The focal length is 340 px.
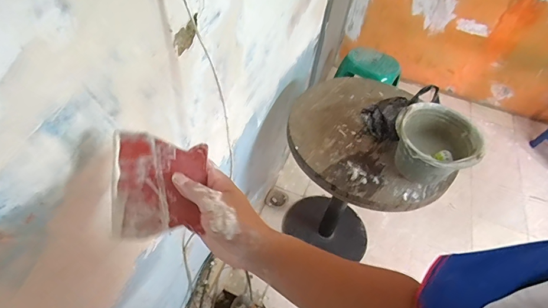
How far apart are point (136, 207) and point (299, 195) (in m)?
1.59

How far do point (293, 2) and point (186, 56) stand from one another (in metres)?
0.64

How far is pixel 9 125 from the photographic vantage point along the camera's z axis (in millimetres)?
321

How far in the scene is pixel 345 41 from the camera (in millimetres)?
2559

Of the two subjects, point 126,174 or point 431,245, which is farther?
point 431,245

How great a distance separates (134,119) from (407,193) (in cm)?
83.7

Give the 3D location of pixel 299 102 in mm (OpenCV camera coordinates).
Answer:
(88, -180, 1208)

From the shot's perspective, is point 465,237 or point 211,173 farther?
point 465,237

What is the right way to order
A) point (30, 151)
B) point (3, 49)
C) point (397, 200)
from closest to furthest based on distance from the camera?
1. point (3, 49)
2. point (30, 151)
3. point (397, 200)

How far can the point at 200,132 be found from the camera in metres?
0.73

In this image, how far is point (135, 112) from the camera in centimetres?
49.5

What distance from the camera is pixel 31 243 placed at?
39.3 cm

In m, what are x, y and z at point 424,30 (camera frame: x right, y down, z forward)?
(1.128, -0.924, 2.579)

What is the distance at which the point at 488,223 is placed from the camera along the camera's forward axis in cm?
181.7

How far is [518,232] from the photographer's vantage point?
184.9cm

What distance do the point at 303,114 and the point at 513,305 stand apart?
36.61 inches

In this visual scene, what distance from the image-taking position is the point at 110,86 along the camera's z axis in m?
0.43

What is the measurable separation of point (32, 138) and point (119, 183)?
0.10 meters

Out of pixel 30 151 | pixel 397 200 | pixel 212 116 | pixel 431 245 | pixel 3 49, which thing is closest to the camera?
pixel 3 49

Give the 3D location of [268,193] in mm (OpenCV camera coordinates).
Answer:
(-28, 218, 1908)

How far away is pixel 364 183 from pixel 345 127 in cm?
24.2

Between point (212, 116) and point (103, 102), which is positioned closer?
point (103, 102)

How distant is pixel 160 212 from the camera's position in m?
0.40
